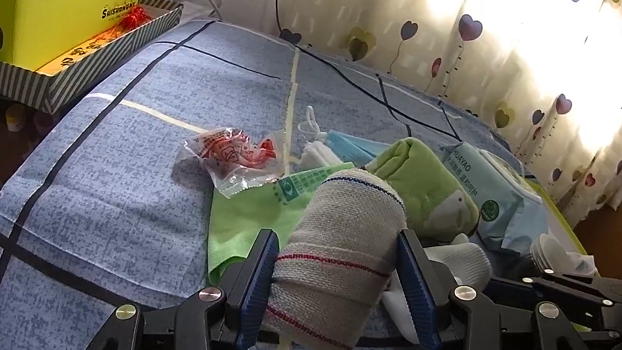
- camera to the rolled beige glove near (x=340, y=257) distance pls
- 3.9 in.
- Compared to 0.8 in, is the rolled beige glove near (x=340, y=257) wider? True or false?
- True.
